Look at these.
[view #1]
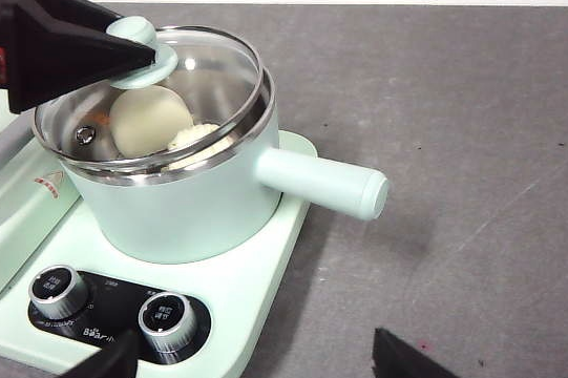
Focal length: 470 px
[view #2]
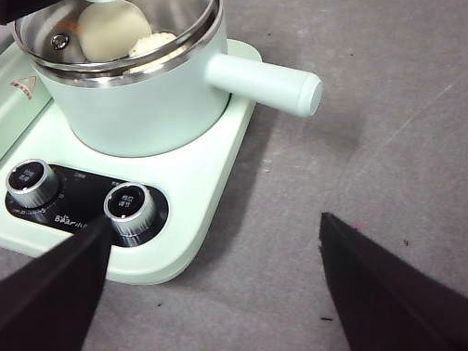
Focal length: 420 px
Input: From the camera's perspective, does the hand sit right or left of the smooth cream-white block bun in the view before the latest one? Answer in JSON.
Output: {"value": "right"}
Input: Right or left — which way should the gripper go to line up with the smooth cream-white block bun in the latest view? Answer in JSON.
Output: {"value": "left"}
